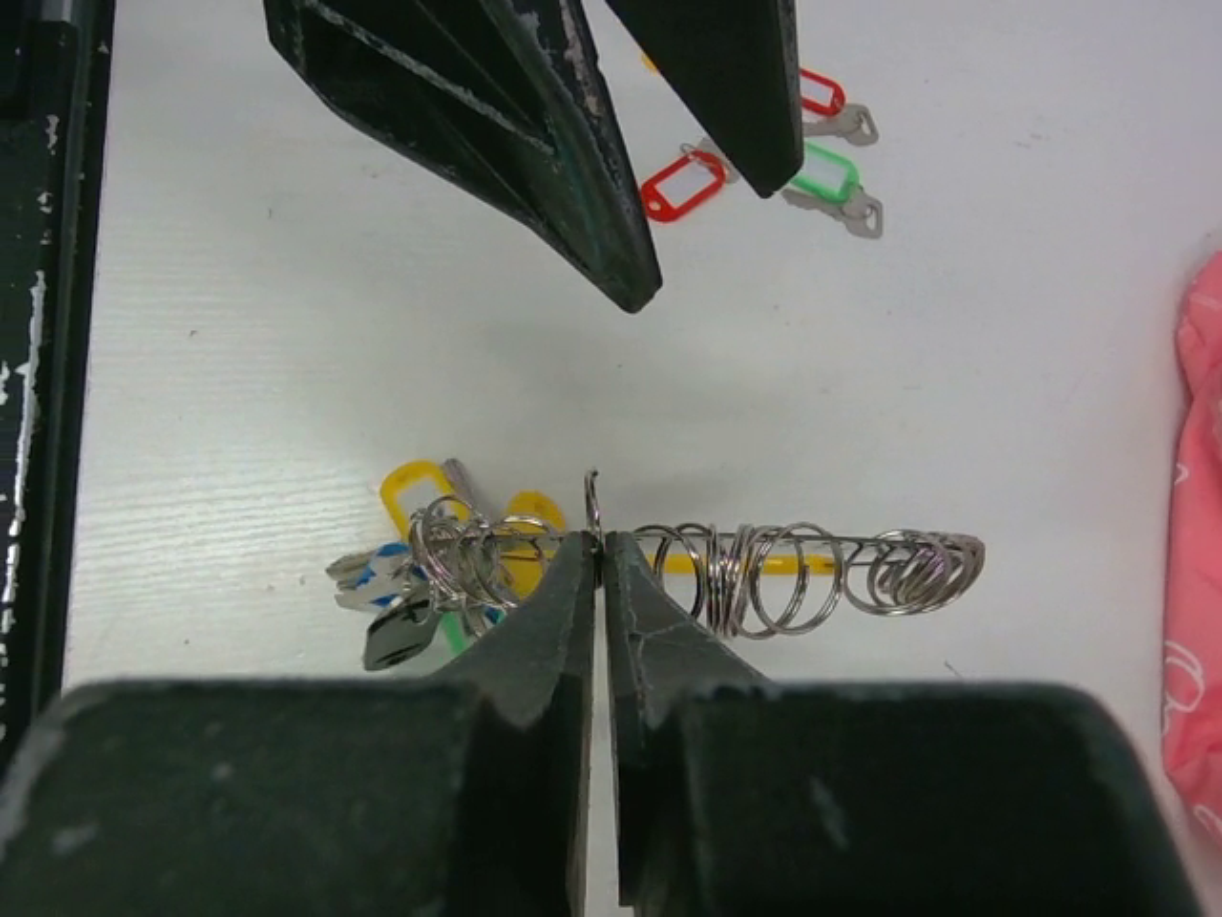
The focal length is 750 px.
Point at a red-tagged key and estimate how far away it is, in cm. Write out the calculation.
Location: (694, 176)
Edge pixels: (668, 167), (697, 205)
Size in pixels = √((697 - 668)² + (205 - 167)²) = 48 px
Physical size ≈ 2.2 cm
Distance = focal length × physical size / size in pixels = 750 × 2.2 / 48 = 34.4 cm
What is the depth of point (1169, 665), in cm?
30.7
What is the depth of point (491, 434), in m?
0.279
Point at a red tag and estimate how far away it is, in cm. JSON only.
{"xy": [825, 100], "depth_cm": 37.8}
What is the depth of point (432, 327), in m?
0.288
